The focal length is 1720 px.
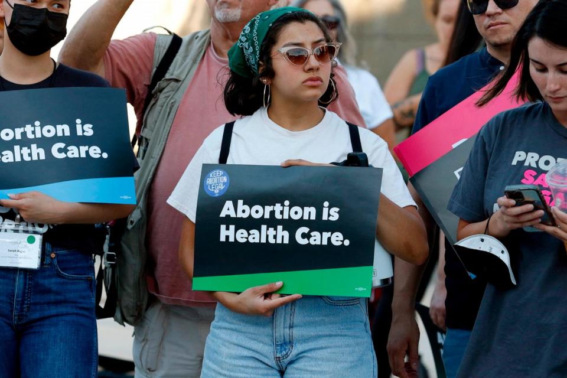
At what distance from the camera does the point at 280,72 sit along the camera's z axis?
572 cm

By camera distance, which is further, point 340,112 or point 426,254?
point 340,112

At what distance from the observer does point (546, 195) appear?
487 centimetres

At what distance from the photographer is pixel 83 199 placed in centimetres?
591

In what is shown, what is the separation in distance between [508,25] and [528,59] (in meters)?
0.96

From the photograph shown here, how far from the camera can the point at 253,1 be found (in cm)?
707

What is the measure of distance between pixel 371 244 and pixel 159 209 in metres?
1.79

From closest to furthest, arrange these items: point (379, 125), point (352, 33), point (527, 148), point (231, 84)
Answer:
point (527, 148) < point (231, 84) < point (379, 125) < point (352, 33)

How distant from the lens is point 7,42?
20.1 ft

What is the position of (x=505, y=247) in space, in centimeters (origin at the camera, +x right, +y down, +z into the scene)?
(63, 17, 491)

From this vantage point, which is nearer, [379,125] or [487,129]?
[487,129]

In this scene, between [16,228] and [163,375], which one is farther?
[163,375]

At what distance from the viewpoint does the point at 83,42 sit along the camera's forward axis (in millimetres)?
6781

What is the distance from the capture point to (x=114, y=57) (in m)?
7.04

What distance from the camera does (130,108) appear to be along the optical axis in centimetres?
1357

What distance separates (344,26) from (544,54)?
7179mm

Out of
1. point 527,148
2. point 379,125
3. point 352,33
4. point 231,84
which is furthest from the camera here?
point 352,33

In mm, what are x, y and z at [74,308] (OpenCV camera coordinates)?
(-706, 404, 5828)

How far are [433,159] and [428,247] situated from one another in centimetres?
54

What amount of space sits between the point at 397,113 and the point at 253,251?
8676mm

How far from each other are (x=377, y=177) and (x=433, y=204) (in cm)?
80

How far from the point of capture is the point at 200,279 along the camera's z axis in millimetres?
5500

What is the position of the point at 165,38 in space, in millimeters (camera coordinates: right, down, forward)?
(-501, -640, 7336)
